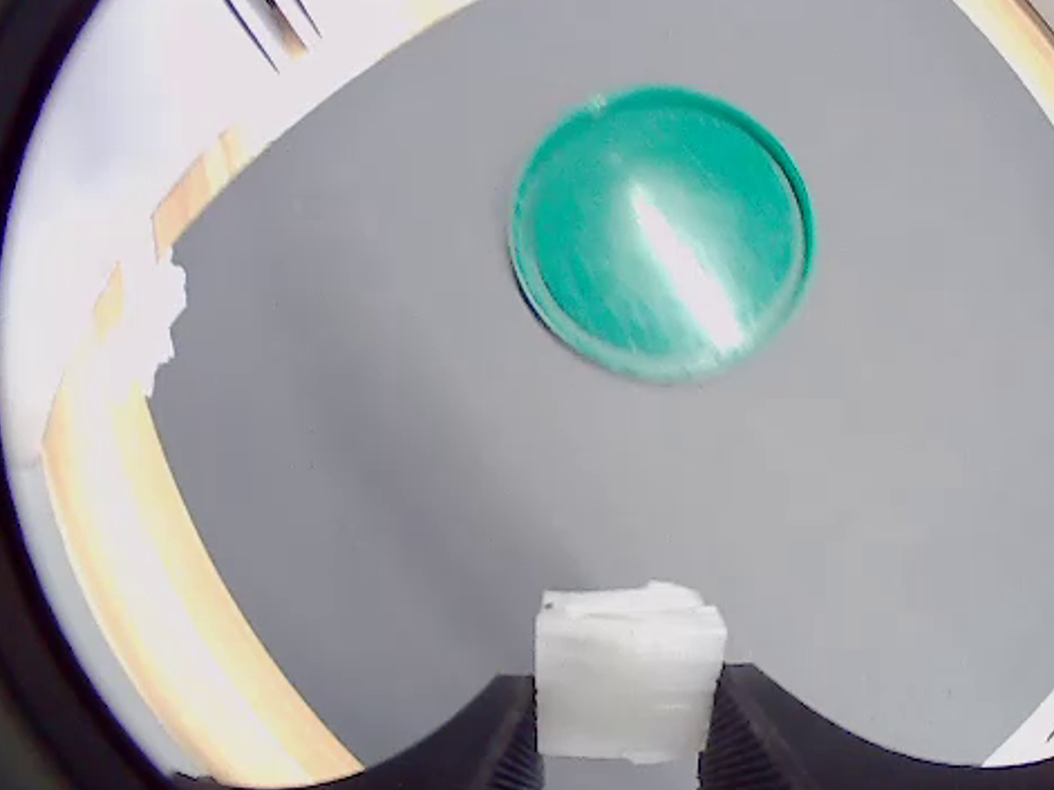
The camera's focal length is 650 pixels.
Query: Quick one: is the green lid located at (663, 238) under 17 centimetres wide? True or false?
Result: True
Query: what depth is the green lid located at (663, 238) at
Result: 0.177 metres
